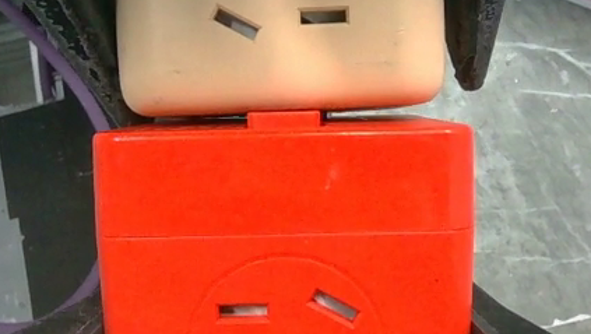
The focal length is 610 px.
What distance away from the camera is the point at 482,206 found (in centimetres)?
35.8

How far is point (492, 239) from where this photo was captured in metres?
0.35

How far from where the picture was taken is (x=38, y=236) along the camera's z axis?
36.4cm

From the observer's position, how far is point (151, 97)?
102mm

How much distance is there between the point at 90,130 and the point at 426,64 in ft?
1.03

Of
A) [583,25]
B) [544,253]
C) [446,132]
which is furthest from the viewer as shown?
[583,25]

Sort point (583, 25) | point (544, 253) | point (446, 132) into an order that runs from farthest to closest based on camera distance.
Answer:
point (583, 25) → point (544, 253) → point (446, 132)

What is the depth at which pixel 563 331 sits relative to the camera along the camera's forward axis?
33.9 centimetres

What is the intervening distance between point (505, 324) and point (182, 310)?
5.2cm

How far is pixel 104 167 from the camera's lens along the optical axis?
9.2 cm

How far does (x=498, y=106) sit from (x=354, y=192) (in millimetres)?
307

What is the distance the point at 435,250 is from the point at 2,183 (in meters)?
0.34

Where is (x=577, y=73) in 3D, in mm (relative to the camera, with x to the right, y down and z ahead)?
(177, -59, 374)

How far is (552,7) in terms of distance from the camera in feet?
1.26

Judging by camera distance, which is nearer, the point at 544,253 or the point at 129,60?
the point at 129,60

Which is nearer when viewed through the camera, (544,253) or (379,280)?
(379,280)

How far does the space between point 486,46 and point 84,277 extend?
301 mm

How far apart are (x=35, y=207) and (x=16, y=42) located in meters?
0.11

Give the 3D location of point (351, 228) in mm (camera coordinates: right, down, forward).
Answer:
(9, 9, 91)

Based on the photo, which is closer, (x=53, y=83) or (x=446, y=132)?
(x=446, y=132)

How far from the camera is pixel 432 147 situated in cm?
9.0

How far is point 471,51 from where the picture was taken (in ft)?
0.38

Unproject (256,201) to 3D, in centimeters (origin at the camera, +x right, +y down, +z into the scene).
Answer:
(-0.6, 0.5, 9.1)
